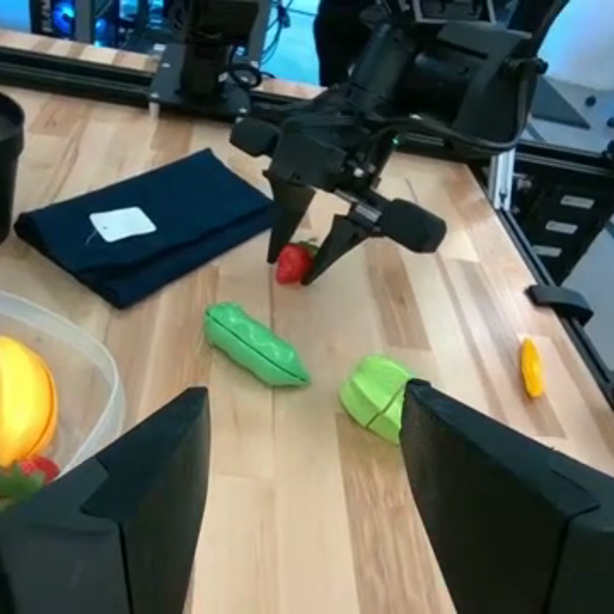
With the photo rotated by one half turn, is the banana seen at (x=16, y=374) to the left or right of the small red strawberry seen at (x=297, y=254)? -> right
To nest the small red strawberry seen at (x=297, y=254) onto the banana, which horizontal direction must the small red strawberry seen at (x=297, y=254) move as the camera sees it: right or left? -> left
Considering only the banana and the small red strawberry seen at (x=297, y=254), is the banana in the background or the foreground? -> the foreground
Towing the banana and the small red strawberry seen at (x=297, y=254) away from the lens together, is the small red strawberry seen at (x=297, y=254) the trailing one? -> no
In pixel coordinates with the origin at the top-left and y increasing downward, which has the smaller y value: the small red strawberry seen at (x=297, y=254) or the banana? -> the small red strawberry
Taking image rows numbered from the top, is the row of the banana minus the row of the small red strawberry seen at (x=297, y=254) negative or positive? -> positive
